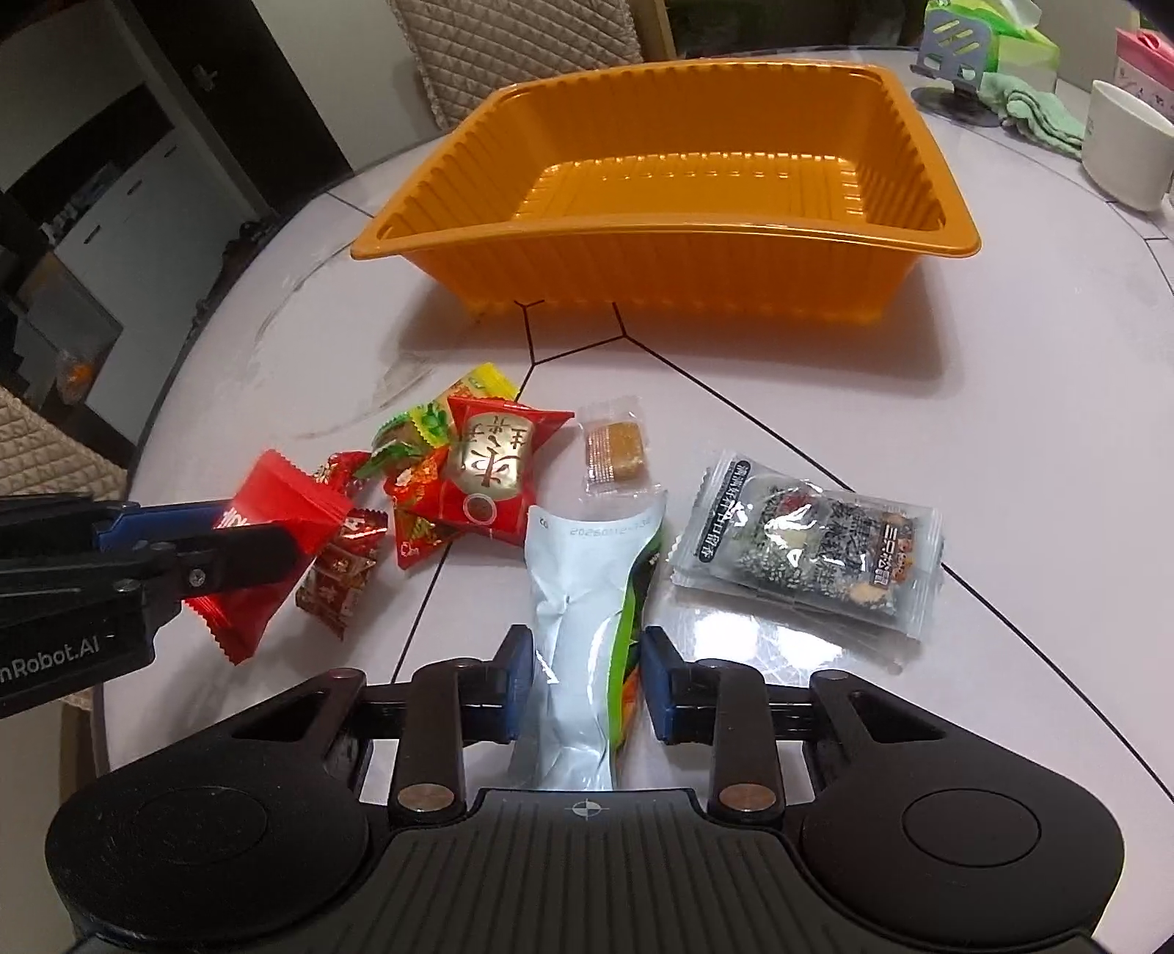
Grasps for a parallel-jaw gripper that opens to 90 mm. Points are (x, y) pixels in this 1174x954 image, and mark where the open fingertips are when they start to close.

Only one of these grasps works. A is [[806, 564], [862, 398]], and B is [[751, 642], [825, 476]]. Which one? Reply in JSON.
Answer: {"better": "B", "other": "finger_hits_object"}

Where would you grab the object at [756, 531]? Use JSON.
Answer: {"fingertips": [[781, 648], [830, 481]]}

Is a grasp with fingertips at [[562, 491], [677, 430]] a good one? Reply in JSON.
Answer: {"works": false, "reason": "blocked"}

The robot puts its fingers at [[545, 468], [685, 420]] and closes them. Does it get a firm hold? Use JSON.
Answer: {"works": false, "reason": "blocked"}

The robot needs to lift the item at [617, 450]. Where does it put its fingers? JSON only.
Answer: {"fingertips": [[603, 519], [635, 408]]}

